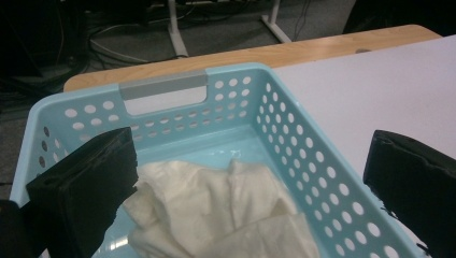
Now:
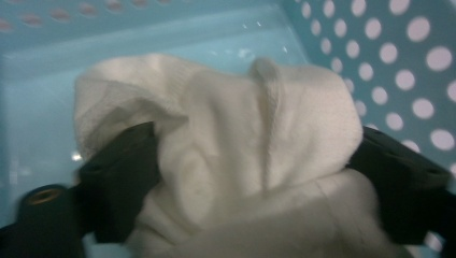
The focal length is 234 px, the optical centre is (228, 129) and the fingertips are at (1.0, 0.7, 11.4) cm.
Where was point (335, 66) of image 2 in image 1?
[283, 160]
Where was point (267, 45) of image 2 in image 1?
[244, 149]
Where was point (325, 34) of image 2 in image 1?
[275, 143]
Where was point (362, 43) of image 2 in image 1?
[292, 148]
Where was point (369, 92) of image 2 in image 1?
[301, 174]
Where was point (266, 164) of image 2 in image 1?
[232, 215]
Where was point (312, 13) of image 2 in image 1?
[267, 131]
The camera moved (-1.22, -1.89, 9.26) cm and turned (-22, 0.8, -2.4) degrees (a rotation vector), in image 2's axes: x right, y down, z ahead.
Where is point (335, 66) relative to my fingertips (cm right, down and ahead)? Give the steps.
Match in image 1: (283, 160)
Lens distortion: small
Without the rotation = (283, 160) rotated by (22, -0.8, 2.4) degrees = (281, 71)
Disparity in x = 281 - 335 = -54 px
Pixels from centre = 281 - 228 = 53 px
Depth = (focal length × move right - pixels from centre × move ahead) / disparity = (234 × (-1.22) - 53 × 9.26) / (-54) = (-285.48 - 490.78) / (-54) = -776.26 / (-54) = 14.4 cm
Right of the camera = (x - centre x) × depth / focal length = (335 - 228) × 14.4 / 234 = 6.6 cm
Down from the camera = (y - centre y) × depth / focal length = (66 - 129) × 14.4 / 234 = -3.9 cm
Offset = (right, down, depth) - fingertips = (6.6, -3.9, 14.4) - (1.0, 0.7, 11.4) = (5.6, -4.6, 3.0) cm
If I closed now, would that point be between the fingertips? no
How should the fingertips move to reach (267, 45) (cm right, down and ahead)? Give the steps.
Match in image 1: (244, 149)
Lens distortion: small
Without the rotation = (244, 149) rotated by (22, -0.8, 2.4) degrees = (242, 58)
Disparity in x = 242 - 267 = -25 px
Pixels from centre = 242 - 228 = 14 px
Depth = (focal length × move right - pixels from centre × move ahead) / disparity = (234 × (-1.22) - 14 × 9.26) / (-25) = (-285.48 - 129.64) / (-25) = -415.12 / (-25) = 16.6 cm
Right of the camera = (x - centre x) × depth / focal length = (267 - 228) × 16.6 / 234 = 2.8 cm
Down from the camera = (y - centre y) × depth / focal length = (45 - 129) × 16.6 / 234 = -6.0 cm
Offset = (right, down, depth) - fingertips = (2.8, -6.0, 16.6) - (1.0, 0.7, 11.4) = (1.8, -6.7, 5.2) cm
If I closed now, would that point be between the fingertips? no
